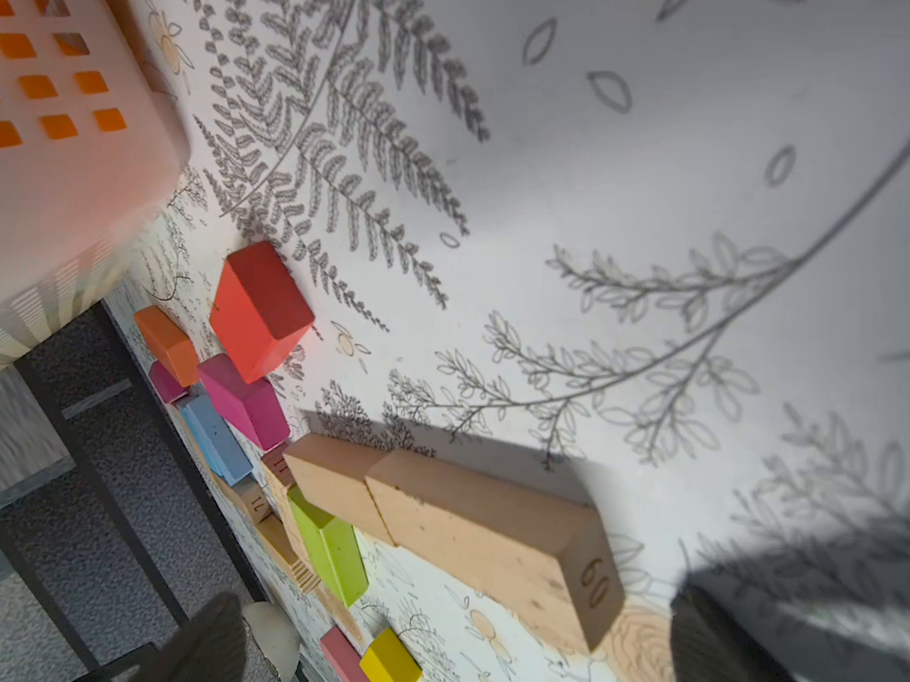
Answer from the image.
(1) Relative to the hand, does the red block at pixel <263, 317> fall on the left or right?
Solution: left
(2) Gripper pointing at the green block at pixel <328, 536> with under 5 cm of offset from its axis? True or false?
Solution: false
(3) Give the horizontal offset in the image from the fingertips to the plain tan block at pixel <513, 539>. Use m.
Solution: right 0.012 m
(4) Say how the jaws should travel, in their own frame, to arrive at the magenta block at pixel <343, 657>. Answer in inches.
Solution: left 3.3 in, down 11.0 in, forward 6.7 in
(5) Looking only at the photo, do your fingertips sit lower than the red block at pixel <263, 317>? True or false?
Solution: true
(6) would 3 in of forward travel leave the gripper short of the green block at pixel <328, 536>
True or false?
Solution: true
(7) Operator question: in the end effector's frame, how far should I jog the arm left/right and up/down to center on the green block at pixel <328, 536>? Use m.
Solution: left 0.059 m, down 0.094 m
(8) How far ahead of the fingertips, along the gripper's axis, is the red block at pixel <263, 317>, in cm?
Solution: 8.0 cm
